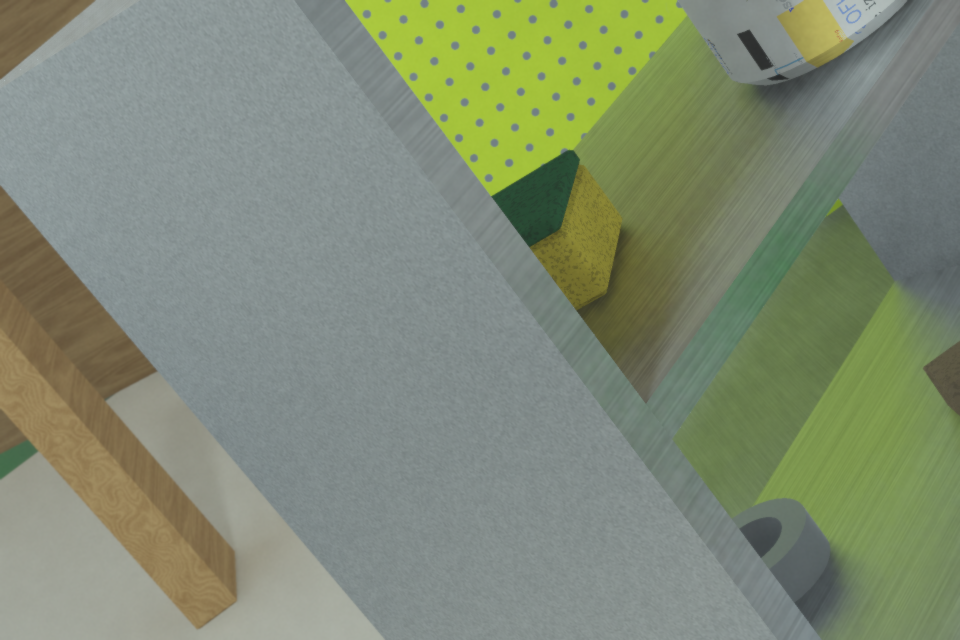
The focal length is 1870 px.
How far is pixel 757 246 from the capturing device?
592 millimetres

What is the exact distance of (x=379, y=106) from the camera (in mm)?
504

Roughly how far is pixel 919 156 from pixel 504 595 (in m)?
0.356

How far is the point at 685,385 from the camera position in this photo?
559mm

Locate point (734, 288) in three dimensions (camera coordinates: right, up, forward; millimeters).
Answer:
(79, 10, 581)

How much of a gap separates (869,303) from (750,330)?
84 millimetres

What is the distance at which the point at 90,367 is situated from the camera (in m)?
4.914

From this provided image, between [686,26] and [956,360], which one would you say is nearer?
[956,360]

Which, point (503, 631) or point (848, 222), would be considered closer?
point (503, 631)

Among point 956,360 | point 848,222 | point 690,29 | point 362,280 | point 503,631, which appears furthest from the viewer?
point 848,222

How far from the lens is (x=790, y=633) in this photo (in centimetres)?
56.8

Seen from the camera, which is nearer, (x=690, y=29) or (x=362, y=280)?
(x=362, y=280)

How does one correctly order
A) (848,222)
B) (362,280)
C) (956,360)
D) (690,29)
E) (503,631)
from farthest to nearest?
(848,222) → (690,29) → (956,360) → (503,631) → (362,280)

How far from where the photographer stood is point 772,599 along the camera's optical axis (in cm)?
56.6

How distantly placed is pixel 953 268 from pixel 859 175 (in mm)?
65

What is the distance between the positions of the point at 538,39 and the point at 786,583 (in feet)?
1.315

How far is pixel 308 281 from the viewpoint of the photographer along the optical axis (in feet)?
1.883

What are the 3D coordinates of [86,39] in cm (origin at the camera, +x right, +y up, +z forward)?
(-11.6, 8.3, 55.4)

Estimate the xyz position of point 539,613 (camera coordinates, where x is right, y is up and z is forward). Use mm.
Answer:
(20, -99, 629)

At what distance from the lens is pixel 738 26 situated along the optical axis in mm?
693

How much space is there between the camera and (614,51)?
1.050 metres

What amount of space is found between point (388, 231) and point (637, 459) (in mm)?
98

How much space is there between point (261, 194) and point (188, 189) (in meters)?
0.031
